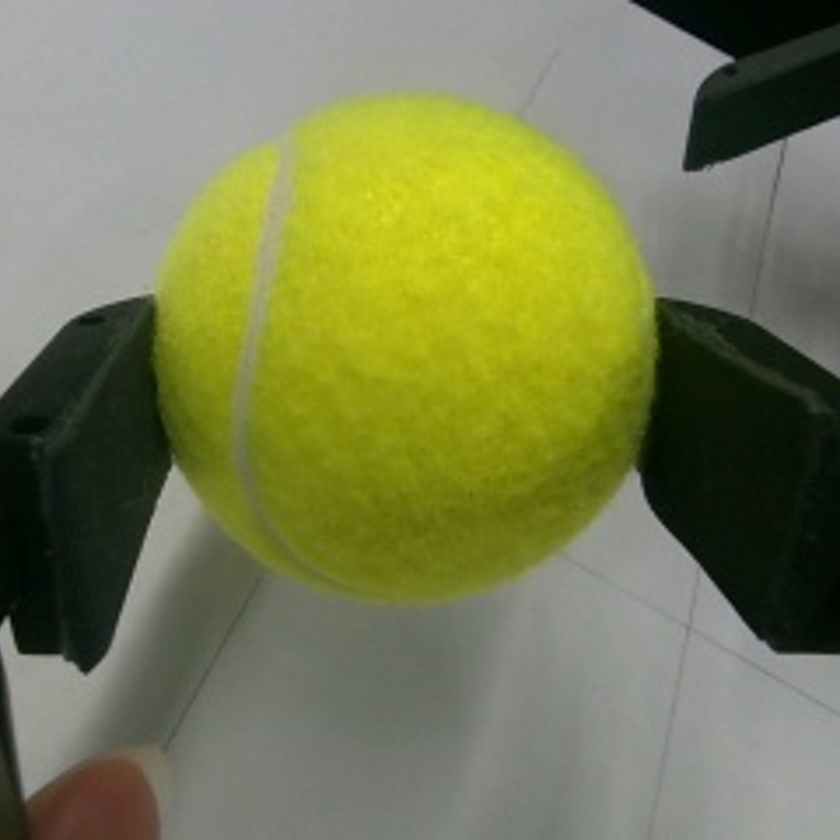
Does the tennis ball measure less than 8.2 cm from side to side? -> Yes.
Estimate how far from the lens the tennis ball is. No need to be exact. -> About 8 cm.
